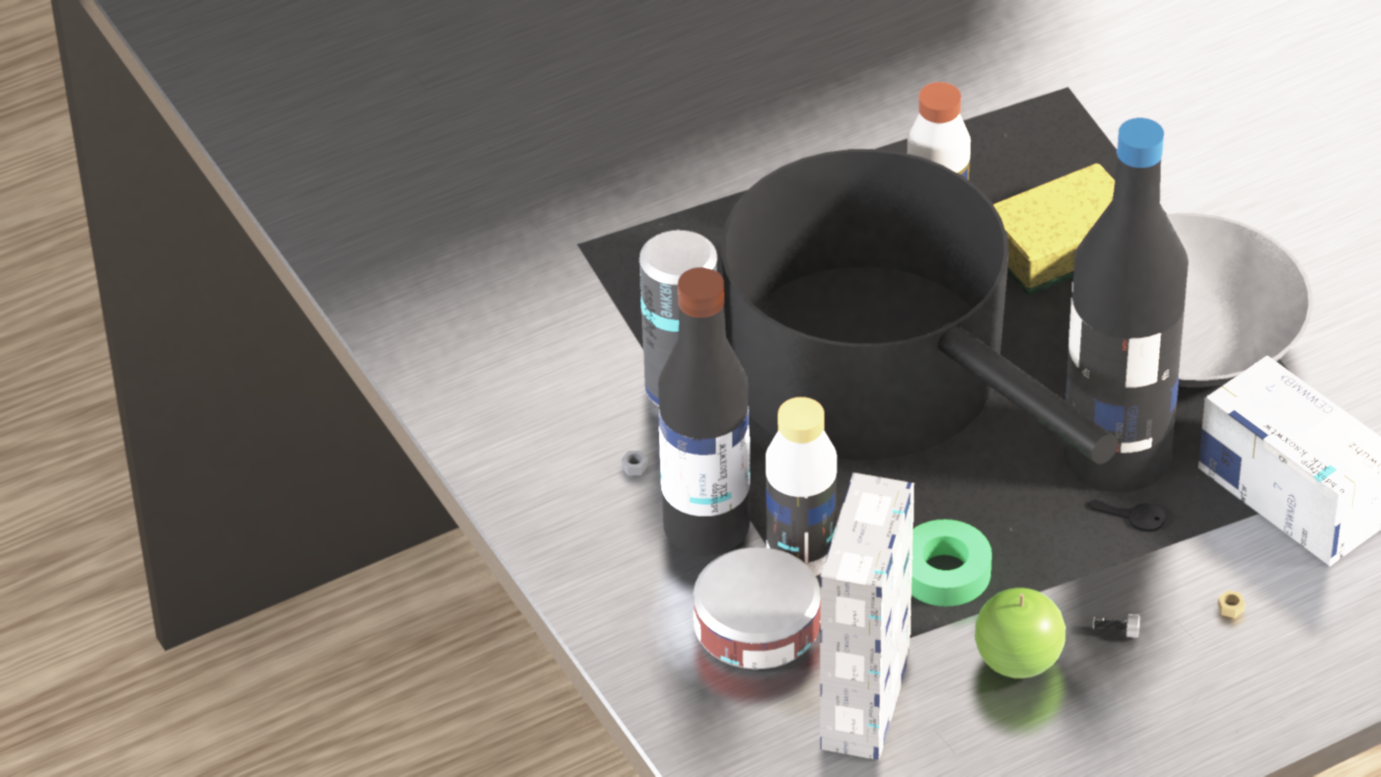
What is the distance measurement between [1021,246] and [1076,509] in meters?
0.230

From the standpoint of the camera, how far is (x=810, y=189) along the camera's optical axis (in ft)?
10.000

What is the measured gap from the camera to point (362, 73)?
3.276m

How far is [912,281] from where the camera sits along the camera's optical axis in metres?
3.097

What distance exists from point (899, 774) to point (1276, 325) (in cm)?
48.6

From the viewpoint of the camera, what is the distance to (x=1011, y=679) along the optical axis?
2.836 m

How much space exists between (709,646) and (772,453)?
13.6 centimetres

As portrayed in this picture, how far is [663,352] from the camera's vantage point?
9.748 feet

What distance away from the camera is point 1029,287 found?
3.084m

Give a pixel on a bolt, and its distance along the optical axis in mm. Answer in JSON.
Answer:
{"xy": [1121, 624], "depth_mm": 2855}

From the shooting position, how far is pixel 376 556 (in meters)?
4.038

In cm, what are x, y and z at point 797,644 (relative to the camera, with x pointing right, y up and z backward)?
(7.1, -17.0, -283.7)

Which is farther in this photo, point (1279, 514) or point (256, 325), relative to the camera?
point (256, 325)

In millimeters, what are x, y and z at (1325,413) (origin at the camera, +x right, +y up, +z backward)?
(432, -17, -2903)

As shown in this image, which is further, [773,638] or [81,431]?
[81,431]

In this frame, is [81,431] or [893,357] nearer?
[893,357]

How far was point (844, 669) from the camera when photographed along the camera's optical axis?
2732mm

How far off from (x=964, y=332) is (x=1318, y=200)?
39.1 cm

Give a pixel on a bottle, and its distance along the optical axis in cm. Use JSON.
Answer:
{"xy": [1128, 320], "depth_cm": 283.4}
